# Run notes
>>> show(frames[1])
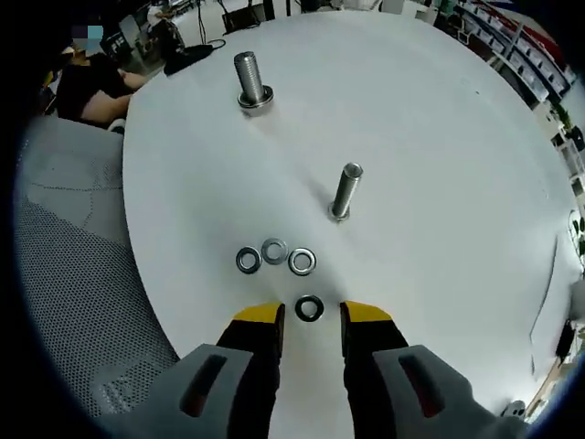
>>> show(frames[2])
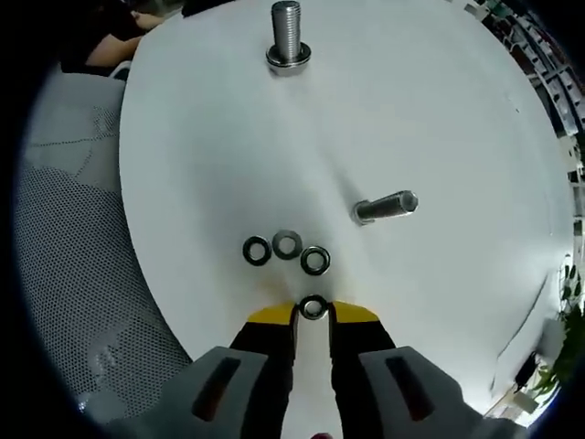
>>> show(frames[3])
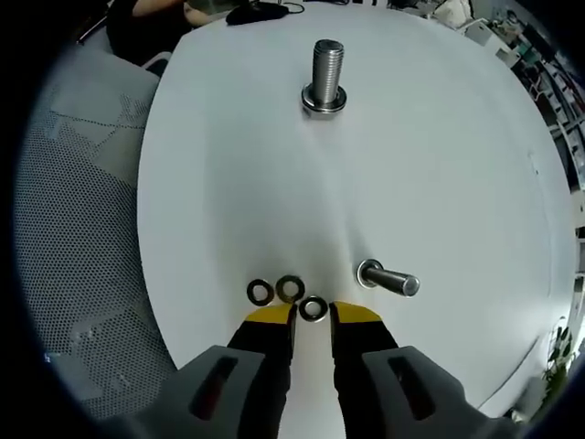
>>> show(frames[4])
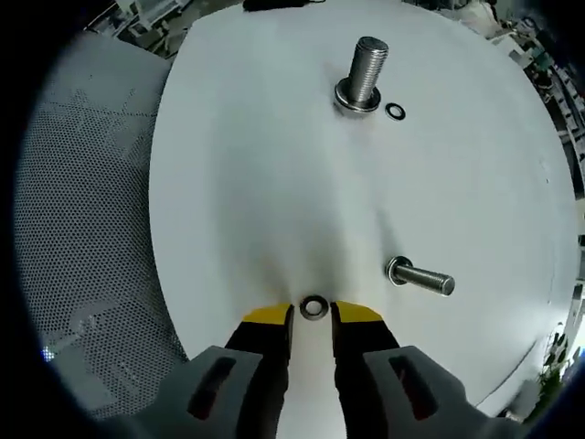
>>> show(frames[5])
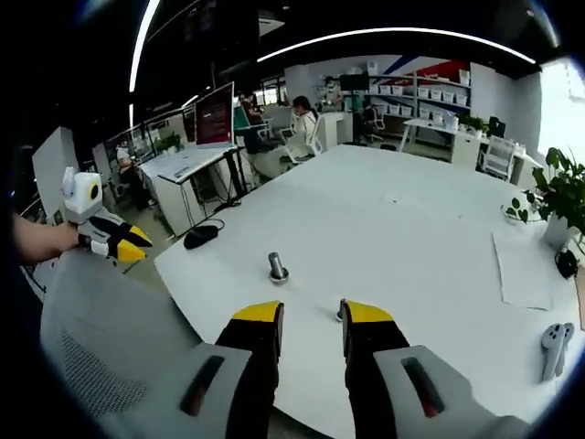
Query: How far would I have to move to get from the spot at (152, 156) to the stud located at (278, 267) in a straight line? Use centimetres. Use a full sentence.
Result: The straight-line distance between the spot at (152, 156) and the stud located at (278, 267) is 338.6 centimeters.
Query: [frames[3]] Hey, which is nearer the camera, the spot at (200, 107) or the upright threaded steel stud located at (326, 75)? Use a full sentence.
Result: Checking the spot at (200, 107) against the upright threaded steel stud located at (326, 75), the one with less depth is the upright threaded steel stud located at (326, 75).
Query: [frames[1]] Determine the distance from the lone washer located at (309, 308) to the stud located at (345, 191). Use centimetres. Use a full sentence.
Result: The Euclidean distance from the lone washer located at (309, 308) to the stud located at (345, 191) measures 8.4 centimeters.
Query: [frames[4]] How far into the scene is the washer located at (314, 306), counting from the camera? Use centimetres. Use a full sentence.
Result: Seen from the camera, the washer located at (314, 306) lies at a depth of 12.7 centimeters.
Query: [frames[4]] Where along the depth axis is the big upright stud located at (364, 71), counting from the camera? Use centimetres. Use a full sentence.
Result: Measured from the camera, the big upright stud located at (364, 71) is 9.1 centimeters away.
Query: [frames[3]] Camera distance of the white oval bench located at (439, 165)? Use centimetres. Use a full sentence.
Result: The distance from the camera to the white oval bench located at (439, 165) is 13.9 centimeters.
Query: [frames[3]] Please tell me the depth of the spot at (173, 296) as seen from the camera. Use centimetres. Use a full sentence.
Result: Judging by eye, the spot at (173, 296) is 13.0 centimeters from the camera.
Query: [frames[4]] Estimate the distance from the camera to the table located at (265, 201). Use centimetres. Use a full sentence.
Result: The range from the camera to the table located at (265, 201) is 13.8 centimeters.
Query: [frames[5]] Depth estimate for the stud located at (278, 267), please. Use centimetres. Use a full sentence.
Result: The stud located at (278, 267) appears at a camera distance of 34.1 centimeters.
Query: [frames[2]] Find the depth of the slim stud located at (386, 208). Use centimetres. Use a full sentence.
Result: The distance from the camera to the slim stud located at (386, 208) is 8.2 centimeters.
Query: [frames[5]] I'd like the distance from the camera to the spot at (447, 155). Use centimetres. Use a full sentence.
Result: The distance from the camera to the spot at (447, 155) is 269.8 centimeters.
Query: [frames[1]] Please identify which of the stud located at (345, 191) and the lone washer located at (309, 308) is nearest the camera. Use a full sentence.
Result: In the comparison between the stud located at (345, 191) and the lone washer located at (309, 308), the closer to the camera is the stud.
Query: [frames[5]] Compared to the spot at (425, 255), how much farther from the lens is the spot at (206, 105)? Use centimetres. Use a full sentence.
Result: The extra depth of the spot at (206, 105) over the spot at (425, 255) is 34.8 centimeters.
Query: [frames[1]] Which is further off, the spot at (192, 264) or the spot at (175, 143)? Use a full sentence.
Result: Looking at the spot at (192, 264) and the spot at (175, 143), the one further back is the spot at (175, 143).
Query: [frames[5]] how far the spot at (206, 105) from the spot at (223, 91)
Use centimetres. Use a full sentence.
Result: The vector from the spot at (206, 105) to the spot at (223, 91) has a length of 16.3 centimeters.
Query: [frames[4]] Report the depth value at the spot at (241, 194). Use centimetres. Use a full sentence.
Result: The spot at (241, 194) sits 13.9 centimeters from the camera.
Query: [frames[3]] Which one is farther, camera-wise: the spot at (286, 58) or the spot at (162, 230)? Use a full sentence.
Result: Of the spot at (286, 58) and the spot at (162, 230), the one with the larger depth is the spot at (286, 58).
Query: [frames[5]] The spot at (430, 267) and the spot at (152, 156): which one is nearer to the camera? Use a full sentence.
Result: Measured from the camera, the closer of the spot at (430, 267) and the spot at (152, 156) is the spot at (430, 267).
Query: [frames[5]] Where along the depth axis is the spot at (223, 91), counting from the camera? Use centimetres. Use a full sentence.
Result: From the lens, the spot at (223, 91) is about 59.8 centimeters away.
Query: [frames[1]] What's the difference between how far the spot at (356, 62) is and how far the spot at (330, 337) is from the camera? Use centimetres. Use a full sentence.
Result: Compared with the spot at (330, 337), the spot at (356, 62) is farther from the lens by 8.5 centimeters.
